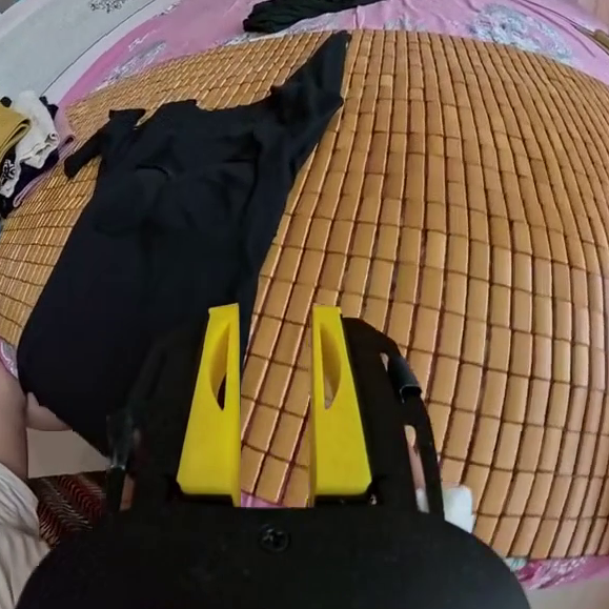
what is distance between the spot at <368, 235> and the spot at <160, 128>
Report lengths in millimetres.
489
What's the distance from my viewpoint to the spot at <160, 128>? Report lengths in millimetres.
501
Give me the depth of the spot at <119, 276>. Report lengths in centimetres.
38.5
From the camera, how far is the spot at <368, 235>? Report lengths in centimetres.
34.2
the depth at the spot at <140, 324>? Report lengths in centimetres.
34.8
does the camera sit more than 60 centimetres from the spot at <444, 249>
No
